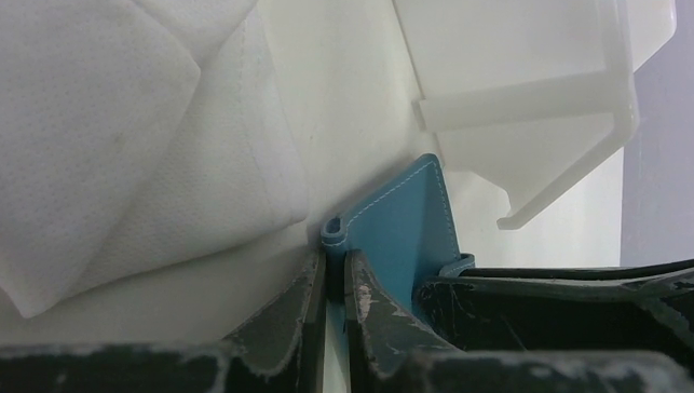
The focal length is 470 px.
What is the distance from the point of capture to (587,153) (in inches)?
6.60

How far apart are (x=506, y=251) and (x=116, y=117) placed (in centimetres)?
21.6

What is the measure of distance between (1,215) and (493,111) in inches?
6.28

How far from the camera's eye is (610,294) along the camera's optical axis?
0.117 m

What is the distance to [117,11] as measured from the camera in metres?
0.078

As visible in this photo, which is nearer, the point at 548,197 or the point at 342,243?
the point at 342,243

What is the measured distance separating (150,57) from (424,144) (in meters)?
0.126

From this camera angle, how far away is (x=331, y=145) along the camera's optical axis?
0.151m

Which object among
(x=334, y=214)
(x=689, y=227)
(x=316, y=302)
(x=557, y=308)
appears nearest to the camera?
(x=316, y=302)

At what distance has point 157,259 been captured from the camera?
4.10 inches

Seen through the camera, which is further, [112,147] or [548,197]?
[548,197]

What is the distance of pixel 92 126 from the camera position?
82 millimetres

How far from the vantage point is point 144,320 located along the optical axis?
0.347 ft

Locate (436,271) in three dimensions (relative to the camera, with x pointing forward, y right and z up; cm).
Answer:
(18.3, 3.5, -2.9)

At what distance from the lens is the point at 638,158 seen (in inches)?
21.98

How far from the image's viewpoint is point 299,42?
5.54 inches

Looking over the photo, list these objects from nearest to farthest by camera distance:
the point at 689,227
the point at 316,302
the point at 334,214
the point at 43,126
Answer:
1. the point at 43,126
2. the point at 316,302
3. the point at 334,214
4. the point at 689,227

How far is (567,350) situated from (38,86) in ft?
0.447

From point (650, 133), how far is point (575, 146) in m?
0.476

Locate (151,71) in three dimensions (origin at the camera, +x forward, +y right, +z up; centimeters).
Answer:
(8.8, -3.7, 2.4)

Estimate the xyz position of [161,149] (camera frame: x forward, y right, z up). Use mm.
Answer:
(97, -39, 10)
